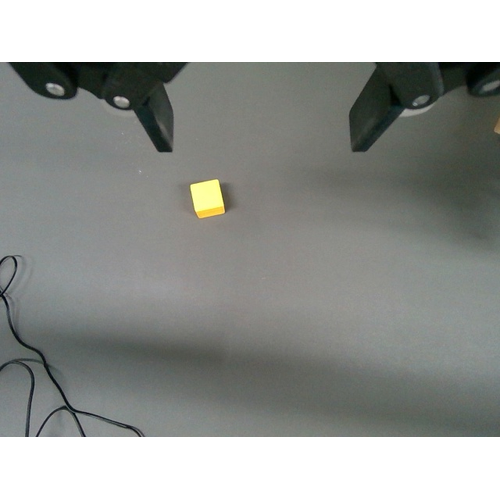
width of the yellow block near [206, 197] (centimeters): 5
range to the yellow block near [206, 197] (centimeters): 52
